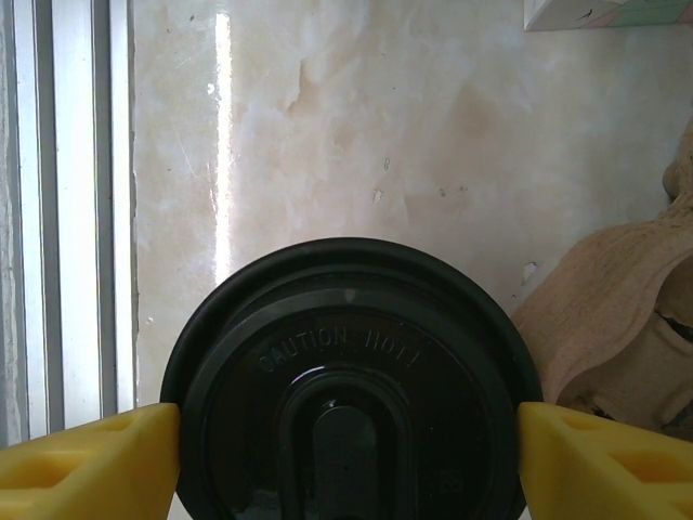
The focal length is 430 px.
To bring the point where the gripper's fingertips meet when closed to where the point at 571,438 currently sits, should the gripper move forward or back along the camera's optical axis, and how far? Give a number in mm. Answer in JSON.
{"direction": "back", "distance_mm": 20}

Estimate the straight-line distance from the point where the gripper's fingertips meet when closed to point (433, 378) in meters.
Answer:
0.021

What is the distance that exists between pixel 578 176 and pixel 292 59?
0.146m

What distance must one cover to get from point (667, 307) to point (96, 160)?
260 mm

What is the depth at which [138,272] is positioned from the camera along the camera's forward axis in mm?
214

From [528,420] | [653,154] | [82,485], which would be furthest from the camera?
[653,154]

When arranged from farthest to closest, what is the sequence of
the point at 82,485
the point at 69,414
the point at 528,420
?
the point at 69,414, the point at 528,420, the point at 82,485

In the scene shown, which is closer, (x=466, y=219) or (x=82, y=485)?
(x=82, y=485)

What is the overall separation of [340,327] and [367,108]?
0.466 ft

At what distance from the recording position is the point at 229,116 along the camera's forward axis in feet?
0.674

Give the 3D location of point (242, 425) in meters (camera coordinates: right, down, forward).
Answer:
(-0.023, 0.035, 0.093)

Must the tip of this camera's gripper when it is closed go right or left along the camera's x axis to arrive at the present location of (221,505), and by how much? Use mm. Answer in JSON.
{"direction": "left", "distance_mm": 29}

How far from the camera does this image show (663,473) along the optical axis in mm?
69

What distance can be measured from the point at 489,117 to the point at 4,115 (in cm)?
23.9

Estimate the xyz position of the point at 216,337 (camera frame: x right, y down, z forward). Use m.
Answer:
(-0.031, 0.017, 0.101)

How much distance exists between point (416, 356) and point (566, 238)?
0.479 feet

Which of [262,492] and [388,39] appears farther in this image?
[388,39]

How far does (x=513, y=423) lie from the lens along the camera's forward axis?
0.091 m

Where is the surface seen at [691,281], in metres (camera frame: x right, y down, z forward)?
(0.118, 0.006, 0.144)

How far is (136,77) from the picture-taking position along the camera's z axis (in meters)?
0.206

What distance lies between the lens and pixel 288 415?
0.290 ft

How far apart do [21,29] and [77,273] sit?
0.122 metres

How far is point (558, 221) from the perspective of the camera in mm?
200

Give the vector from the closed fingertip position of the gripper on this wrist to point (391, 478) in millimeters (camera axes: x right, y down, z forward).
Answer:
(9, 9, -5)

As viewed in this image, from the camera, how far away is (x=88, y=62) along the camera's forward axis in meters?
0.207

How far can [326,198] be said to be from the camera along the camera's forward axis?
206 mm

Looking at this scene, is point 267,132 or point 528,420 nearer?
point 528,420
